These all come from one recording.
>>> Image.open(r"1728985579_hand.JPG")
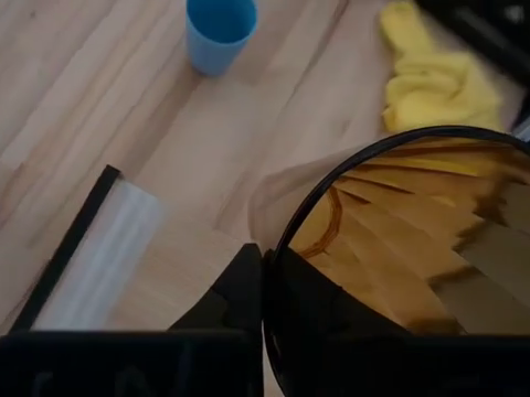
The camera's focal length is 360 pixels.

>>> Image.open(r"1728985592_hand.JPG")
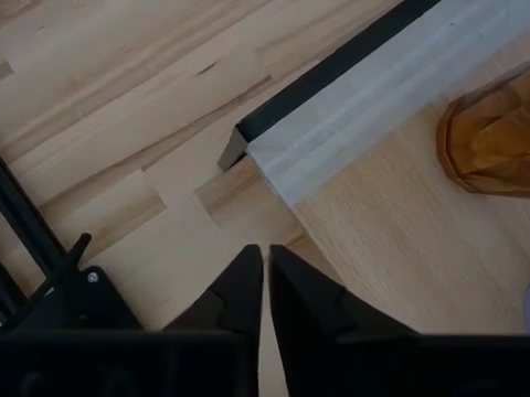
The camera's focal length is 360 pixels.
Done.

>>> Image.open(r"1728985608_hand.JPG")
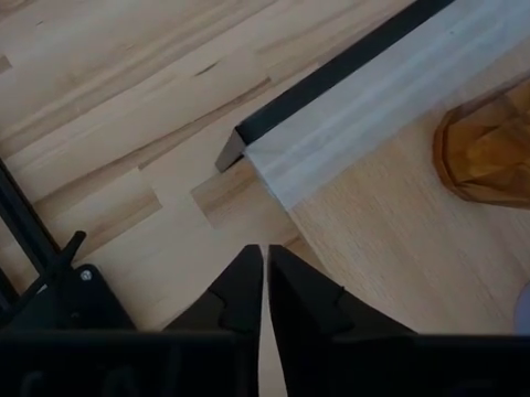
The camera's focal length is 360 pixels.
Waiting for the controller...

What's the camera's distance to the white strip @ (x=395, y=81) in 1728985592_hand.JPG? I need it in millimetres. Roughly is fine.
219
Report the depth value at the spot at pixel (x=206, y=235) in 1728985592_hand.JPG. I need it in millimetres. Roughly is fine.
344
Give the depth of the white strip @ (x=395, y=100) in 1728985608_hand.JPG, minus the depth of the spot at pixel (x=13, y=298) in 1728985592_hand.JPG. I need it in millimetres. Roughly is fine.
-78
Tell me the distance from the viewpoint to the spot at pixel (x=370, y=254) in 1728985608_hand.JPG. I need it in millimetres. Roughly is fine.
217
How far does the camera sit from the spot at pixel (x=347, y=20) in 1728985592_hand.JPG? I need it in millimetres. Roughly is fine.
370
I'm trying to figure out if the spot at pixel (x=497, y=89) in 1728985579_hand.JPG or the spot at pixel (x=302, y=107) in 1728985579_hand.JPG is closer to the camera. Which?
spot at pixel (x=302, y=107) in 1728985579_hand.JPG
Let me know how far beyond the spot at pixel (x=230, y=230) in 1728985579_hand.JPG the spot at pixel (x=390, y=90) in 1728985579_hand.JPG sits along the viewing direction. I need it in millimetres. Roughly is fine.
81
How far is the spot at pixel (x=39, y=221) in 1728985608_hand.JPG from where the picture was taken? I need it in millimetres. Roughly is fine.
308
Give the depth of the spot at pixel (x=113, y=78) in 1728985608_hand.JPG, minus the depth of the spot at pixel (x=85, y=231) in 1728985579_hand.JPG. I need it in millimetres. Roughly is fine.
82
